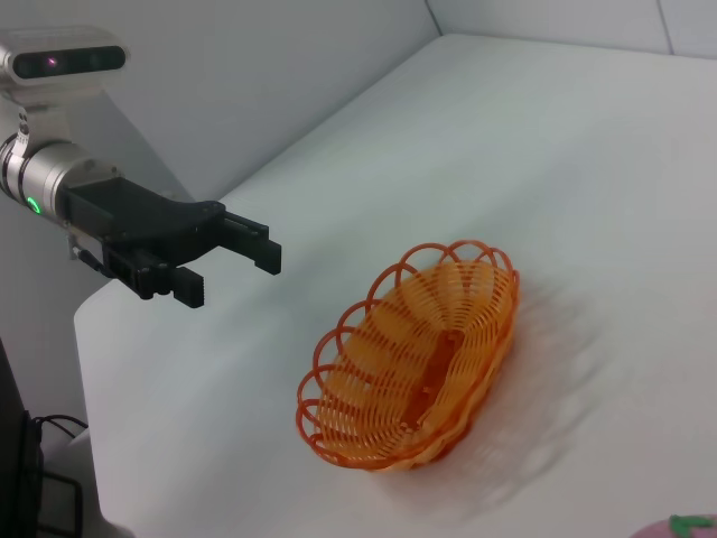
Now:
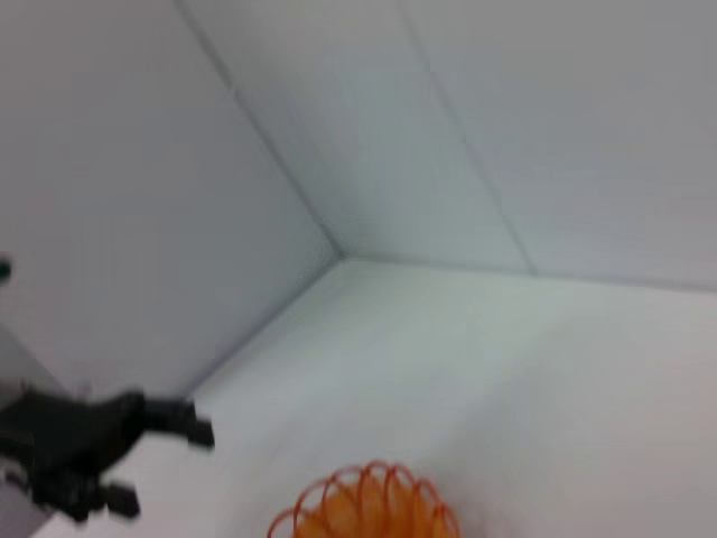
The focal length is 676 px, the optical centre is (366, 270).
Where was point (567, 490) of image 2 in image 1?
[667, 276]
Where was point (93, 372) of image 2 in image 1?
[172, 130]
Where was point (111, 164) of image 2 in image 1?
out of view
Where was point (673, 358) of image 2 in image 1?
out of view
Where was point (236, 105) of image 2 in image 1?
out of view
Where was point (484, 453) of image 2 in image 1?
[577, 236]
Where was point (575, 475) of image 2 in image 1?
[678, 263]
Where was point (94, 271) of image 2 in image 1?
[173, 20]
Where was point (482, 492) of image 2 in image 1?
[569, 273]
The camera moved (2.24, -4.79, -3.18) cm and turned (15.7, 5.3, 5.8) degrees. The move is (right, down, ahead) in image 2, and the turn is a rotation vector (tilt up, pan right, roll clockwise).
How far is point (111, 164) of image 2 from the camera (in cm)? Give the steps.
Match in image 1: out of view, so can't triangulate
Depth ≈ 95.8 cm
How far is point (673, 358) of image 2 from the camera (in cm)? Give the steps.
Match in image 1: out of view, so can't triangulate
Depth ≈ 55.9 cm
